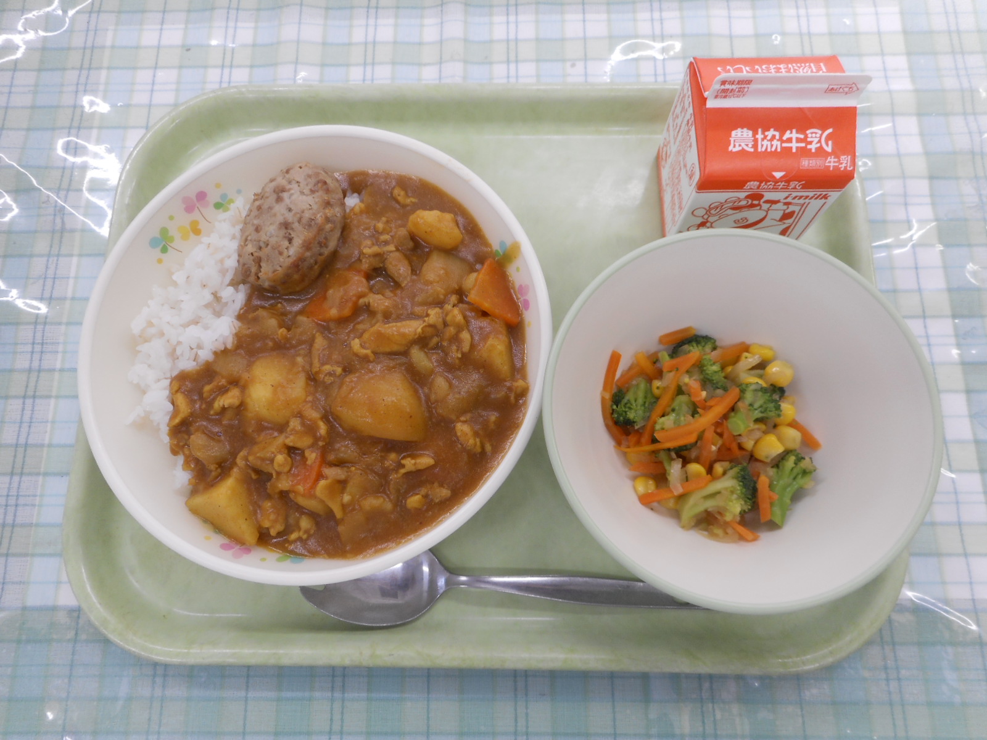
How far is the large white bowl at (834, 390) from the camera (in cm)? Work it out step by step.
Edges: (543, 420), (941, 420)
True size ≈ 15.9 cm
Size in pixels = 941 - 543 = 398 px
Focal length ≈ 710 px
Distance from the camera = focal length * true size / size in pixels = 710 * 15.9 / 398 = 28.4 cm
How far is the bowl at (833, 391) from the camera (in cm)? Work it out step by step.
Edges: (542, 420), (941, 420)
True size ≈ 15.9 cm
Size in pixels = 941 - 542 = 399 px
Distance from the camera = focal length * true size / size in pixels = 710 * 15.9 / 399 = 28.3 cm
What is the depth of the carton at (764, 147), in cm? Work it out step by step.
Edges: (657, 150), (855, 150)
True size ≈ 8.2 cm
Size in pixels = 855 - 657 = 198 px
Distance from the camera = focal length * true size / size in pixels = 710 * 8.2 / 198 = 29.4 cm
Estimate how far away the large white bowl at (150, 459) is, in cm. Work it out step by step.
Edges: (78, 353), (550, 353)
True size ≈ 19.8 cm
Size in pixels = 550 - 78 = 472 px
Distance from the camera = focal length * true size / size in pixels = 710 * 19.8 / 472 = 29.8 cm
